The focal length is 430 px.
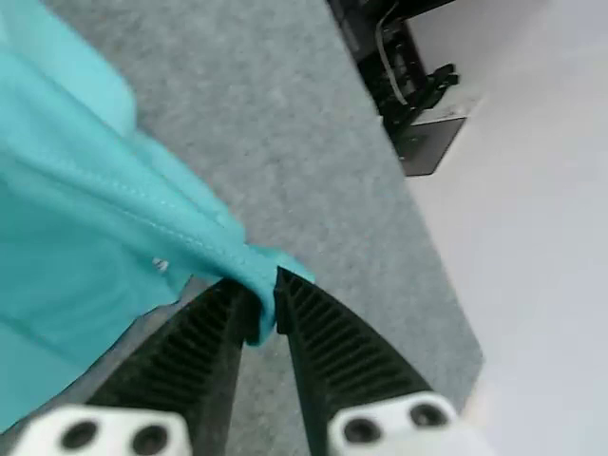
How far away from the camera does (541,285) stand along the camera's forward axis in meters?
0.71

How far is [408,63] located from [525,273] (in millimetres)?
988

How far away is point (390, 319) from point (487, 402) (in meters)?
0.25

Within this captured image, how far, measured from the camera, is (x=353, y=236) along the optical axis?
0.44 m

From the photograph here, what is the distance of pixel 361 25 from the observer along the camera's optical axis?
4.584 feet

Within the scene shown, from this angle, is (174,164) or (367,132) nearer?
(174,164)

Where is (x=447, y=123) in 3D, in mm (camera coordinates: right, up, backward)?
(438, 293, -1276)

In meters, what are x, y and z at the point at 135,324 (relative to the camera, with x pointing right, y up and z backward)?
(-0.105, -0.065, -0.276)

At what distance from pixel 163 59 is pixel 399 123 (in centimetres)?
120.0

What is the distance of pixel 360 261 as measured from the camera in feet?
1.46

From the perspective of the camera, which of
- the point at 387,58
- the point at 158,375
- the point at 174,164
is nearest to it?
the point at 158,375

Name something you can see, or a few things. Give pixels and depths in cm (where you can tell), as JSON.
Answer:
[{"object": "teal shirt", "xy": [86, 199]}, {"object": "black box", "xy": [418, 85], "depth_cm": 148.5}]

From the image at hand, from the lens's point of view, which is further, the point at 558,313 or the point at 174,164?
the point at 558,313

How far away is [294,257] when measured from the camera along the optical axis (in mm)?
384

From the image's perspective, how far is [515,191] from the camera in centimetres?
91.9

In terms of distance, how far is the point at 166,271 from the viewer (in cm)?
27.7

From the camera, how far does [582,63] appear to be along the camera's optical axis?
113.5 centimetres

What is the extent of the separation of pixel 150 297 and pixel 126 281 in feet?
0.06
